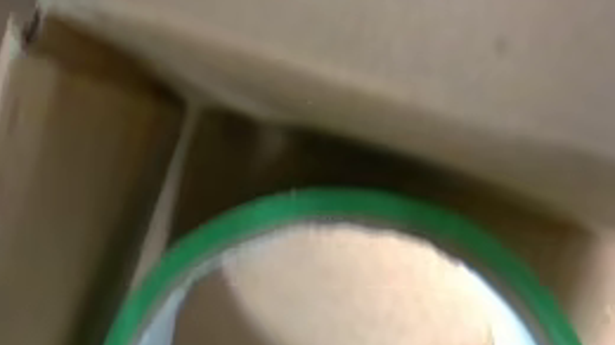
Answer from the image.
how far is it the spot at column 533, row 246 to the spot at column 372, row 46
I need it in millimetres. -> It's about 108 millimetres.
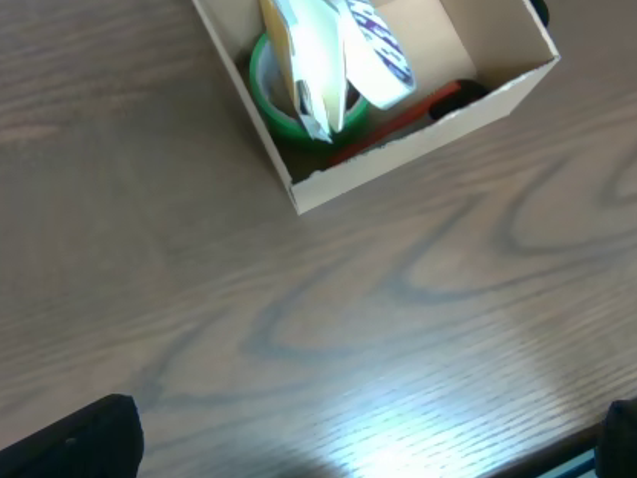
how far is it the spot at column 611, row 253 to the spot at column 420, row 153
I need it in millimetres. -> It's about 176 millimetres.
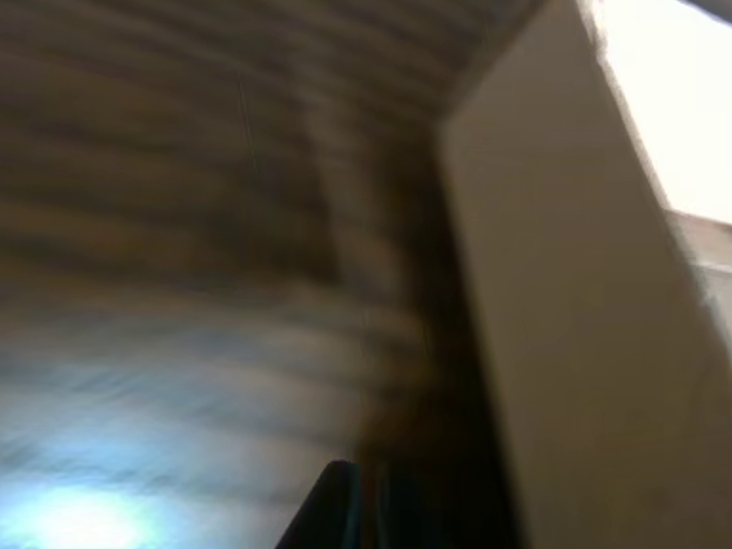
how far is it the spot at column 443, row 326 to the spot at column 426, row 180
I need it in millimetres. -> It's about 34 millimetres.
